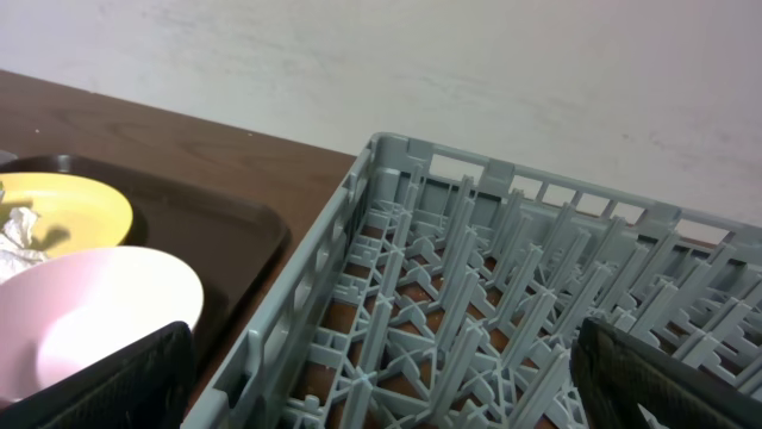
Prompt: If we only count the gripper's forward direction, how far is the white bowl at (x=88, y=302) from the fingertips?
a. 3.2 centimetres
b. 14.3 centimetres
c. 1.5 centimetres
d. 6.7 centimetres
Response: b

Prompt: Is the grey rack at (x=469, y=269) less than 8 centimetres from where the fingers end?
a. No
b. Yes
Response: a

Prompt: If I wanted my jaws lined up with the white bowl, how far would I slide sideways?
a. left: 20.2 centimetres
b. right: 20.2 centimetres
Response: a

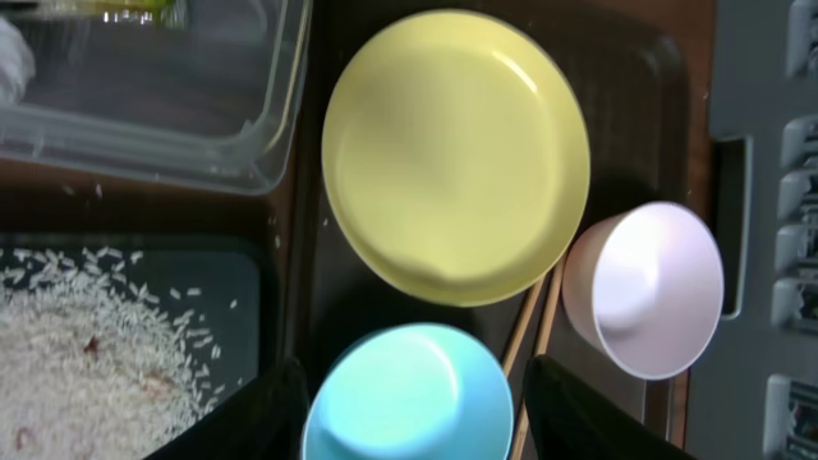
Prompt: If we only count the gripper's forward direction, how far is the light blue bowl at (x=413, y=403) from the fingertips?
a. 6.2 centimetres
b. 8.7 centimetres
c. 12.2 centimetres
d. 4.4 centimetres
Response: c

